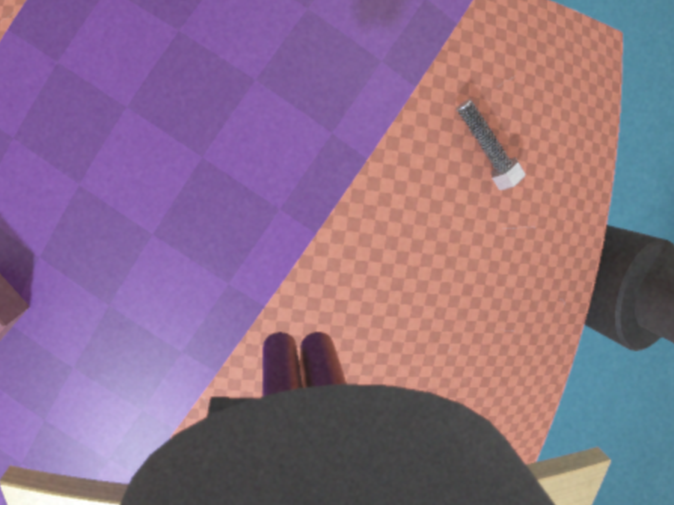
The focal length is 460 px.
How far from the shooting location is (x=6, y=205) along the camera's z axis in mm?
218

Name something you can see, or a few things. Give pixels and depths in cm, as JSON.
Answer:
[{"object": "bolt", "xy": [490, 148], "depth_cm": 25.7}]

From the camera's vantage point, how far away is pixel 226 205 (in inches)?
9.66

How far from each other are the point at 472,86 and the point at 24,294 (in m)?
0.30

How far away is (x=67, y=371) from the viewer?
0.806ft

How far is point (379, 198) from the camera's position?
26.3 centimetres

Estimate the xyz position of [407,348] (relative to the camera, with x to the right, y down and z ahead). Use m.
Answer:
(0.046, 0.061, 0.288)

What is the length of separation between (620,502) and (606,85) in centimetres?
233.3

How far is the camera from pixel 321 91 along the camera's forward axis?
0.24m

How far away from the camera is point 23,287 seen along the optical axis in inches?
9.04

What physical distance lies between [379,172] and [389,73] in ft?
0.19

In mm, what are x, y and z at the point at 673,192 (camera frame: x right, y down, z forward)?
(1265, -200, 1402)

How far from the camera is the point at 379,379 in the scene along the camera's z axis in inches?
11.36

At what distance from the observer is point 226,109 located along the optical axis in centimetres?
23.4

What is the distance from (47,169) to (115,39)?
0.08m
